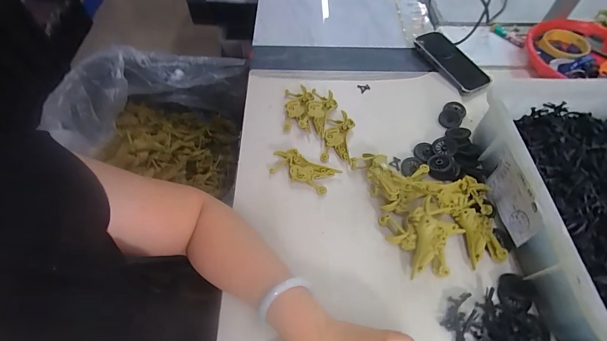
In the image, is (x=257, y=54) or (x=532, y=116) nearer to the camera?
(x=532, y=116)

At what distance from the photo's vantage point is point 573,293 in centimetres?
32.1

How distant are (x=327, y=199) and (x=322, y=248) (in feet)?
0.244

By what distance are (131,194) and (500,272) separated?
445mm

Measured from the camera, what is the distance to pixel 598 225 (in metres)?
0.374

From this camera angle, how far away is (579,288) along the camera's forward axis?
0.313 meters

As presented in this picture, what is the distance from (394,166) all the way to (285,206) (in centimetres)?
18.1

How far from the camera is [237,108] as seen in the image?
880 mm

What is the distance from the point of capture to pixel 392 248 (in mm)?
408

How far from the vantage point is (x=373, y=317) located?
367mm

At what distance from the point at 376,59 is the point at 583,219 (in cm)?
42.1

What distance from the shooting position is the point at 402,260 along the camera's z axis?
1.317 ft

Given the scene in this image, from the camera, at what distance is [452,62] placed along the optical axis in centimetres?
71.9

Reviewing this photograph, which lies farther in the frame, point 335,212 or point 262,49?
point 262,49

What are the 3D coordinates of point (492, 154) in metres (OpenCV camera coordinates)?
(0.282, -0.023, 0.458)

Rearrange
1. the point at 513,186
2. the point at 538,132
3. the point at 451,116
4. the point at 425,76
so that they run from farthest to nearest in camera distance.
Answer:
1. the point at 425,76
2. the point at 451,116
3. the point at 538,132
4. the point at 513,186

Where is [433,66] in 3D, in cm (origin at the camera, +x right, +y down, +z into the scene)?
(25.8, -20.7, 60.9)

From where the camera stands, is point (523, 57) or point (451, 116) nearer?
point (451, 116)

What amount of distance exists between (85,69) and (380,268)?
0.722 m

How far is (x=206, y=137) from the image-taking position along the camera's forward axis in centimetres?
84.6

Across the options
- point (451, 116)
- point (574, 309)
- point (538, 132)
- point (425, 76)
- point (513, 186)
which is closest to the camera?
point (574, 309)

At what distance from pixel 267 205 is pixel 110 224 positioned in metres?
0.220

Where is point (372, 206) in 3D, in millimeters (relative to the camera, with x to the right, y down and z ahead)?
(100, 53, 449)
